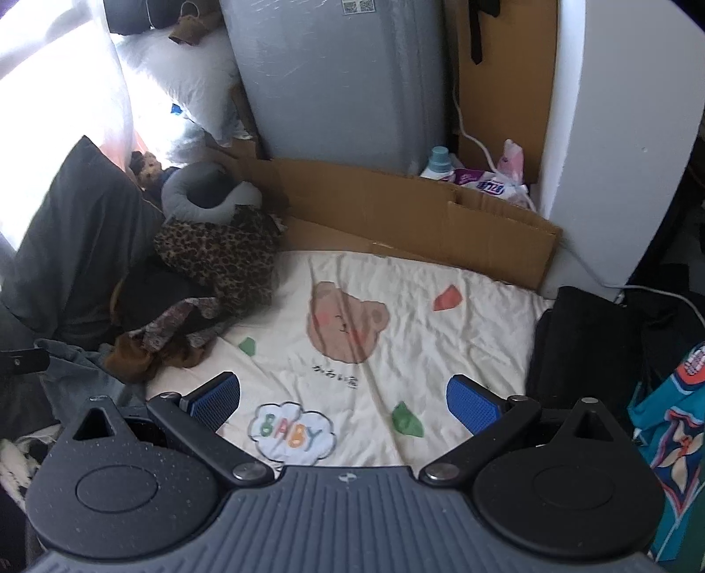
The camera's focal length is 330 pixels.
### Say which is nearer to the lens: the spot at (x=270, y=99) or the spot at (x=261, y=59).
the spot at (x=261, y=59)

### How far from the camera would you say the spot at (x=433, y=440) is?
54.1 cm

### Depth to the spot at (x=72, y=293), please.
62.4 cm

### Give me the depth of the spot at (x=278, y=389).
65.3 cm

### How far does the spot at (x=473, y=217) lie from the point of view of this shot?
59.7 cm

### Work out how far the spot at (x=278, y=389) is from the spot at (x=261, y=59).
78.1 cm

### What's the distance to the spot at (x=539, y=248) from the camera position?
55.2 cm

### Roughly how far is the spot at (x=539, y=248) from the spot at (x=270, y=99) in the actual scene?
73.6 cm

